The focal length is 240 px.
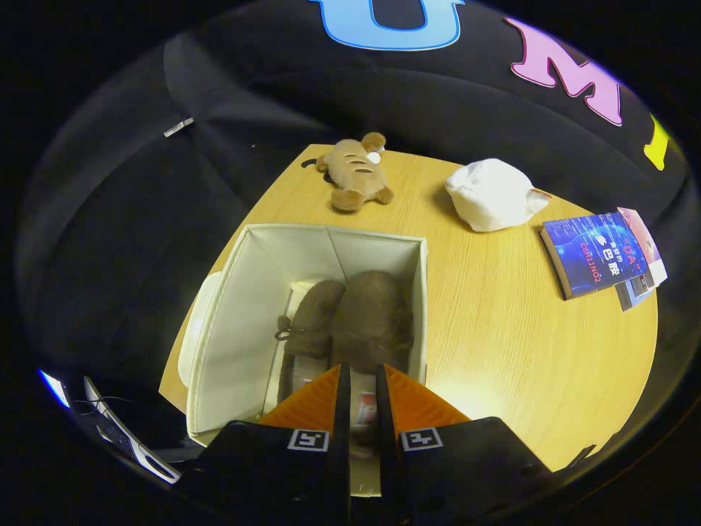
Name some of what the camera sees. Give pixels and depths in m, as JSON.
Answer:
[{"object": "box", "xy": [235, 314], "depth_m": 0.226}]

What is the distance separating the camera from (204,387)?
0.16 metres

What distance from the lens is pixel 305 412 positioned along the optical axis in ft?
0.27

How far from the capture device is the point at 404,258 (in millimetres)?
224

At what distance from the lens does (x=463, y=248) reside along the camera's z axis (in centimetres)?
38.7

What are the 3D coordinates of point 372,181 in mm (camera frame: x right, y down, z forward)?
(40, -176, 426)

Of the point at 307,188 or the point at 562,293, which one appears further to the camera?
the point at 307,188

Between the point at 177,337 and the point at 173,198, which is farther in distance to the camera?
the point at 173,198

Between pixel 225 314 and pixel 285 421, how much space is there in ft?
0.55

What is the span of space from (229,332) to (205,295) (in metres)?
0.20

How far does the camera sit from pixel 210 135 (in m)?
0.60

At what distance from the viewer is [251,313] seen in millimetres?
254

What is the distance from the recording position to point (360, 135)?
599 mm

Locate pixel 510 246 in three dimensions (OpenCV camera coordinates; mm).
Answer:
(295, -39, 375)

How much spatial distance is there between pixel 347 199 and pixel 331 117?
37.7 centimetres

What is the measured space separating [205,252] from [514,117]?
42.37 inches

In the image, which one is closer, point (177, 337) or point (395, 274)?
point (395, 274)

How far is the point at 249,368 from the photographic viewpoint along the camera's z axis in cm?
24.2
